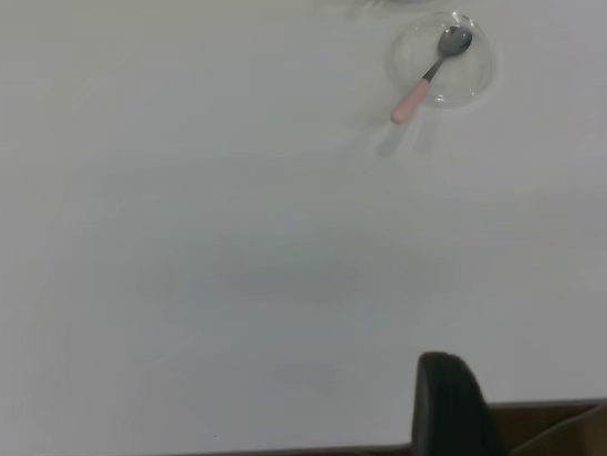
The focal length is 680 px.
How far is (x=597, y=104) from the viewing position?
1.840 ft

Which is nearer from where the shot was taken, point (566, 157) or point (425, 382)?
point (425, 382)

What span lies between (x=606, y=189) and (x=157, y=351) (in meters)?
0.36

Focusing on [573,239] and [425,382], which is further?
[573,239]

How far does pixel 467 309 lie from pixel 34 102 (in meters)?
0.39

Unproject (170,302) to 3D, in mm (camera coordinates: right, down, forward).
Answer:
(-97, 55, 493)

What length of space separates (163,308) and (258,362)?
0.08 m

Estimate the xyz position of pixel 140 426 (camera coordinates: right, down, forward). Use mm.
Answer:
(-110, 135, 456)

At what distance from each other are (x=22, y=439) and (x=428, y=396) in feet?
1.39

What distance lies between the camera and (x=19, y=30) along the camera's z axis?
60.5 centimetres

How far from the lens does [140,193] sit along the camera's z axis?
53.3cm

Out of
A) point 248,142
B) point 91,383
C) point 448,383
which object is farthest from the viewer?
point 248,142

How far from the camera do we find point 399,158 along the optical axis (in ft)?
1.78

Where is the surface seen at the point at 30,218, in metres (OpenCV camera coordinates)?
(-0.211, -0.007, 0.525)

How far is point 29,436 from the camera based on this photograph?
1.493 ft

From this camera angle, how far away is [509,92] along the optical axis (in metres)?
0.57

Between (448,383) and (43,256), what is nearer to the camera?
(448,383)

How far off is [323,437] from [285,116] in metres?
0.26

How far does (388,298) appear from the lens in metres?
0.49

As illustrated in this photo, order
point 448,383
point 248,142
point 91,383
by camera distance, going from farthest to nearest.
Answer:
point 248,142
point 91,383
point 448,383

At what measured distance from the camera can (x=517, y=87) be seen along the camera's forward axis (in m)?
0.57

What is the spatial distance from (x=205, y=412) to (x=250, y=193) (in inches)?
6.74

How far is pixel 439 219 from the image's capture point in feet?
1.70
